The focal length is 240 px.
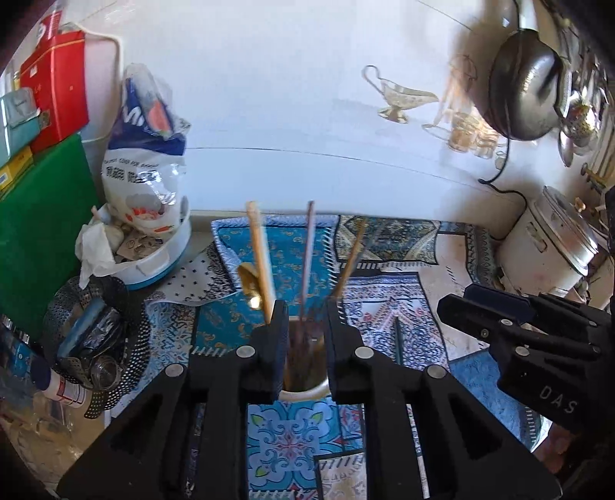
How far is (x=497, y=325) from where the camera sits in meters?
0.084

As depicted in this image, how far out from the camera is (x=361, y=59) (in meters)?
0.244

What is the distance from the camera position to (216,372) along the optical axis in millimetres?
67

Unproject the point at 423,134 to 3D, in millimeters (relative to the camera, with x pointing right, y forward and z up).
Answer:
(195, 330, 190)

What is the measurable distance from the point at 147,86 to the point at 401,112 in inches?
13.88

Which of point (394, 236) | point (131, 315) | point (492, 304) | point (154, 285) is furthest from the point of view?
point (394, 236)

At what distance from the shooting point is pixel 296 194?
1.345ft

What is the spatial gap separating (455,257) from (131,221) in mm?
650

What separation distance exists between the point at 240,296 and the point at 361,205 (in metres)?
0.274

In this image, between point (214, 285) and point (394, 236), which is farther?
point (394, 236)

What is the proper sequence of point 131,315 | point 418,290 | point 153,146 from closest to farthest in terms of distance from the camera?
point 153,146 < point 131,315 < point 418,290

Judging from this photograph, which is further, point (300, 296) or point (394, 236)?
point (394, 236)

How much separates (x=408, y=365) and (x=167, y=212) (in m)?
0.417

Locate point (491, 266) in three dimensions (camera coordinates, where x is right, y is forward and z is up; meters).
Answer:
(0.452, 0.452, -0.046)

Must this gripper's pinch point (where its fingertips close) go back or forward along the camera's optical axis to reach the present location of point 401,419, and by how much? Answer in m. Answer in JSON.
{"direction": "back", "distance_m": 0.081}

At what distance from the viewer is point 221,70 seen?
0.798ft

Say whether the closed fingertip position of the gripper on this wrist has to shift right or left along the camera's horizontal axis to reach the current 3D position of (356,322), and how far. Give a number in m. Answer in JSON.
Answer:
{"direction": "right", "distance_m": 0.078}

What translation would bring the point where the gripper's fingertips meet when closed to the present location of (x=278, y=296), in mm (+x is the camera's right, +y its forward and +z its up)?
(-46, 238, -42)

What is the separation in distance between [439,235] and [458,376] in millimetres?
316

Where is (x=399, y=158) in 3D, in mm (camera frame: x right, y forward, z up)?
(157, 366, 154)

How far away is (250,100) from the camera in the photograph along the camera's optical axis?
0.927 ft

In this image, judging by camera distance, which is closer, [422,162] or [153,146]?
[153,146]

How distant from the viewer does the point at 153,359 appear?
25.5 centimetres

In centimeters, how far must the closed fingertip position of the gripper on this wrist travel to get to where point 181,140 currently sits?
23.2

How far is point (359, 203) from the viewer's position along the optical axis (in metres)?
0.433

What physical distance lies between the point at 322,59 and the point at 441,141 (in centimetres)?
24.3

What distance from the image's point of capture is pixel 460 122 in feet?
1.004
